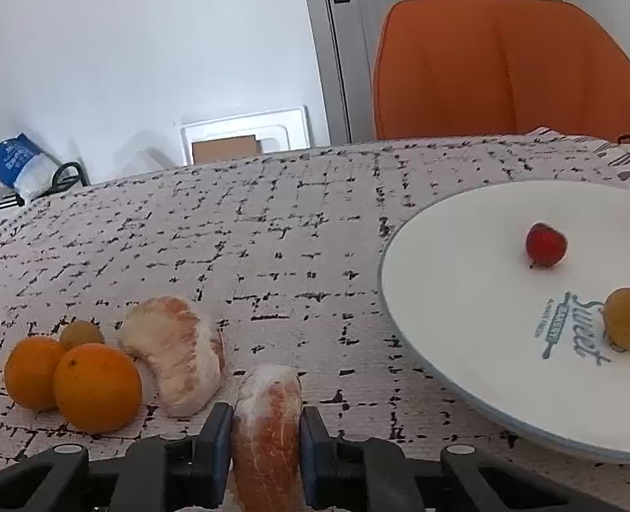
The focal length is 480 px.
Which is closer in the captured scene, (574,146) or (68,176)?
(574,146)

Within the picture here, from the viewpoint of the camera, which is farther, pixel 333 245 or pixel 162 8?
pixel 162 8

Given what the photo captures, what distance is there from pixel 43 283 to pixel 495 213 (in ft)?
1.038

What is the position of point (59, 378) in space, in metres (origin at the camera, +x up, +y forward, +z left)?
(-0.052, 0.186, 0.110)

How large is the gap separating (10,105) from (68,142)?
0.334m

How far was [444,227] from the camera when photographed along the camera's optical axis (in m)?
0.255

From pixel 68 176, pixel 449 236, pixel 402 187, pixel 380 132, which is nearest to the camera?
pixel 449 236

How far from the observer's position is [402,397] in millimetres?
193

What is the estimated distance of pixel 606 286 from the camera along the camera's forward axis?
230 millimetres

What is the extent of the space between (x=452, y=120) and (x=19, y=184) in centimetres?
163.8

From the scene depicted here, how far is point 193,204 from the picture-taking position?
0.418m

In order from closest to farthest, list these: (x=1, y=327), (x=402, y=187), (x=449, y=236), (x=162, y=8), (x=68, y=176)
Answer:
(x=449, y=236) → (x=1, y=327) → (x=402, y=187) → (x=162, y=8) → (x=68, y=176)

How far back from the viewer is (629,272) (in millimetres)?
231

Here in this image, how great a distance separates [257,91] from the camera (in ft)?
5.412

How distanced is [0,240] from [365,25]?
4.590 feet

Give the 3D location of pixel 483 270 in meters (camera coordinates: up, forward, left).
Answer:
(-0.007, 0.248, -0.090)

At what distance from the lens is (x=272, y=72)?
161.3 centimetres

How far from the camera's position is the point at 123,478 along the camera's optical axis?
72mm

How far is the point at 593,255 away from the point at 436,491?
21.9cm

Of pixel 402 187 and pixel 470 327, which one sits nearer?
pixel 470 327

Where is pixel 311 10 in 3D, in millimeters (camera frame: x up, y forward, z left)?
(824, 1489, -2)

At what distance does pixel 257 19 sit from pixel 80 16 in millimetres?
683

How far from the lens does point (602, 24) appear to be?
1.151m
